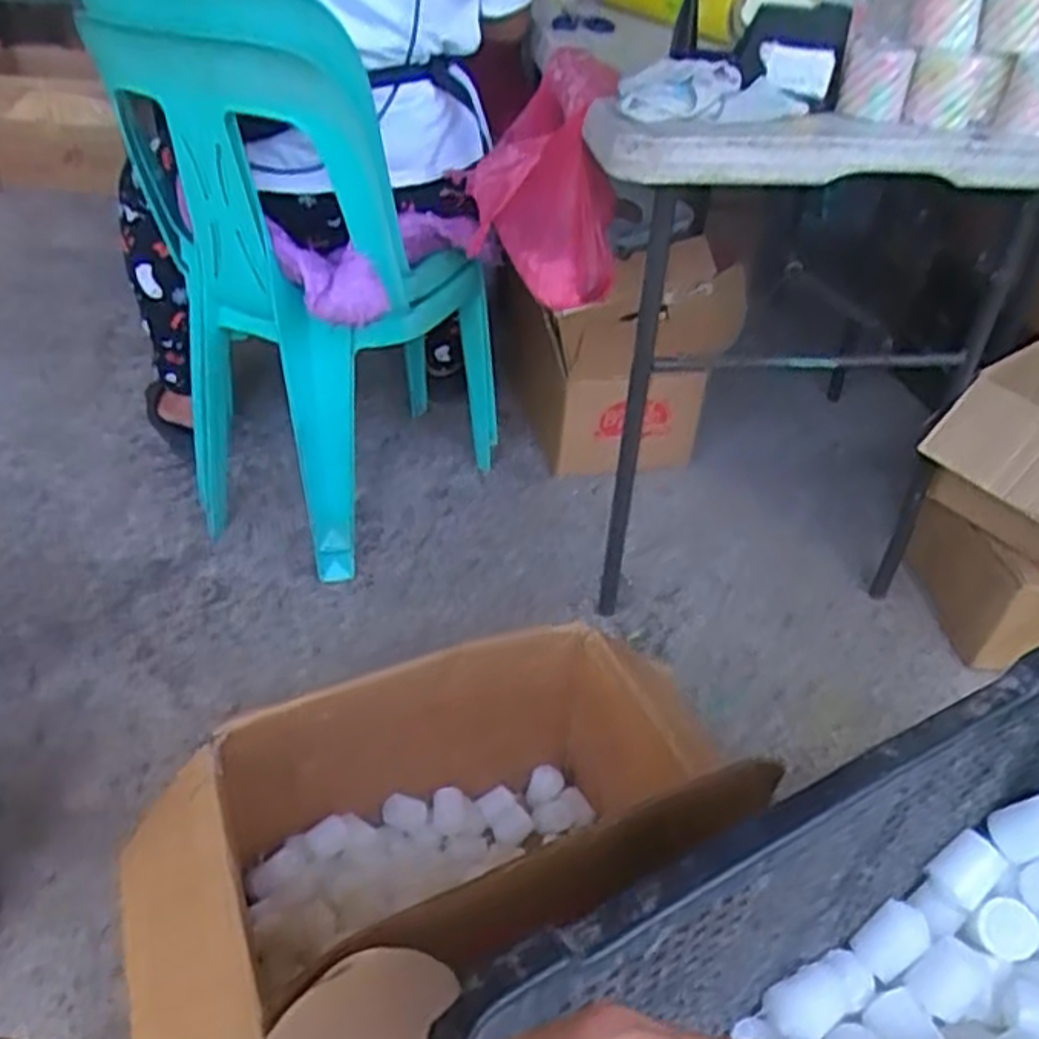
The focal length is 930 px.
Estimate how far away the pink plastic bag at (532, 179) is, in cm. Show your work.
Opposite edges: (559, 48), (554, 311)
Physical size ≈ 32.1 cm
Size in pixels = √((559 - 554)² + (311 - 48)²) = 263 px
Distance = focal length × physical size / size in pixels = 930 × 32.1 / 263 = 113.5 cm
